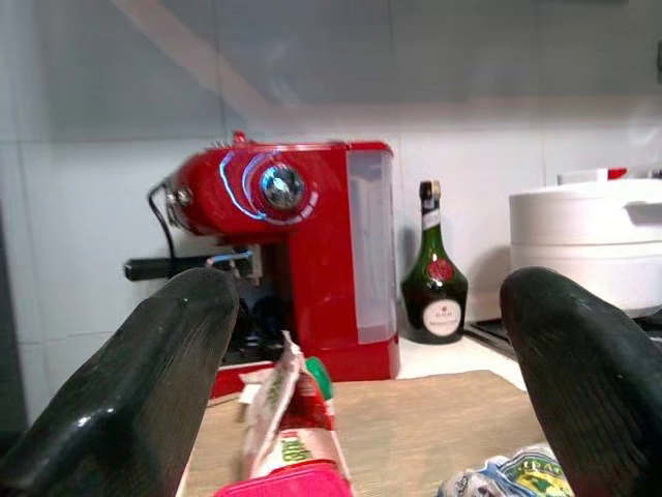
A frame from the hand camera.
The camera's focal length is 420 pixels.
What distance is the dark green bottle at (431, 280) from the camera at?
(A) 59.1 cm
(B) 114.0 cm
(A)

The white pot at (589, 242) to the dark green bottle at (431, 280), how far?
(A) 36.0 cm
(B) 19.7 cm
(B)

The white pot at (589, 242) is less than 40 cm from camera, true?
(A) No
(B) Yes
(A)

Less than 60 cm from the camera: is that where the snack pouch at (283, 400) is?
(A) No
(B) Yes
(B)

